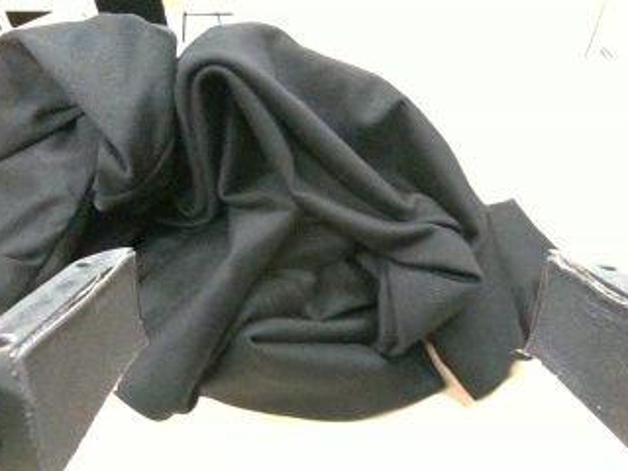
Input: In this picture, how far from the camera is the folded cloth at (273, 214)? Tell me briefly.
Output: Looks like 16 centimeters.
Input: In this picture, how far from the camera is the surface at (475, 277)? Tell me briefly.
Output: Looks like 16 centimeters.
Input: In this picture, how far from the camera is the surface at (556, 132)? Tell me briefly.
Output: Looks like 32 centimeters.
